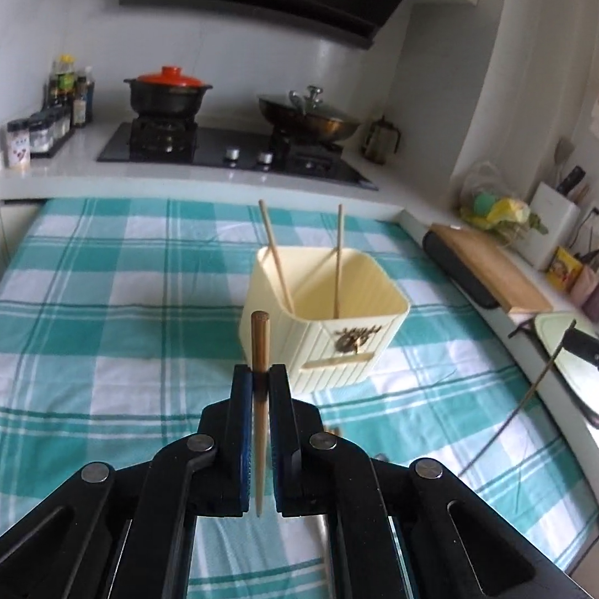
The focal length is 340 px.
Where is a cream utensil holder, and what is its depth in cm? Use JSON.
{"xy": [325, 352], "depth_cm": 34.6}
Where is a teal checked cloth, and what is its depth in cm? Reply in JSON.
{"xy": [107, 340], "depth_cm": 39.3}
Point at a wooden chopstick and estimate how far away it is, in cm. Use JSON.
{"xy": [257, 322], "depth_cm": 13.8}
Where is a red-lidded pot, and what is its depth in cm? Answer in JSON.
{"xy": [165, 93], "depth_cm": 75.3}
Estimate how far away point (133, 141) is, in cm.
80.5
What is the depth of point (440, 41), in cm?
84.4
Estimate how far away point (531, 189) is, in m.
0.784
